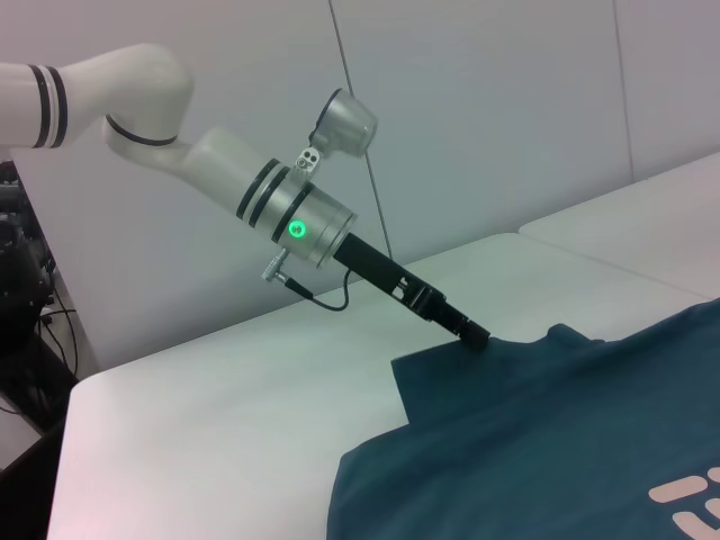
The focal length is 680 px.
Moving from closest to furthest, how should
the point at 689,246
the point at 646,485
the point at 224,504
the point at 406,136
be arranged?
the point at 646,485 < the point at 224,504 < the point at 689,246 < the point at 406,136

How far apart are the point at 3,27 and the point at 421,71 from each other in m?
0.480

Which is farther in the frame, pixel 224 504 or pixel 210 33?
pixel 210 33

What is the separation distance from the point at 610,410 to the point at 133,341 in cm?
60.0

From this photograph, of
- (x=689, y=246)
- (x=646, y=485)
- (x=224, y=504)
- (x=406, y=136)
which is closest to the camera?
(x=646, y=485)

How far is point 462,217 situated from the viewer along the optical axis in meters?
0.956

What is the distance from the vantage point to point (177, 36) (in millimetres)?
782

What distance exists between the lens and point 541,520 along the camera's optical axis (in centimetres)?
41.6

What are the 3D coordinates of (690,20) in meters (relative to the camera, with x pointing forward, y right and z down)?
(0.980, 0.461, -0.359)

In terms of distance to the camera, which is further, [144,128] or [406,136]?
[406,136]

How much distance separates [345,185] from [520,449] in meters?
0.492

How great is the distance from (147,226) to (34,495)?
32.3 centimetres

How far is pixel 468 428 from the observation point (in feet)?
1.723

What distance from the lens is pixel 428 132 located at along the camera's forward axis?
0.907 meters

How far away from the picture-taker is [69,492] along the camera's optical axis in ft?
1.934

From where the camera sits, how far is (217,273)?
34.58 inches

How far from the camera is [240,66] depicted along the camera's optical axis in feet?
2.668

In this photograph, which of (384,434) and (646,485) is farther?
(384,434)

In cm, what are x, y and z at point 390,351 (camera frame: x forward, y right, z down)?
(69.1, 2.4, 8.0)

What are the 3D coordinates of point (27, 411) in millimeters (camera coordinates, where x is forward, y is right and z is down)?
(1675, -826, 338)

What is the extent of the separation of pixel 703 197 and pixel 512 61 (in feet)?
0.992

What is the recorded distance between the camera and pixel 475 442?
1.660 feet

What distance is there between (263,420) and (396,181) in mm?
409
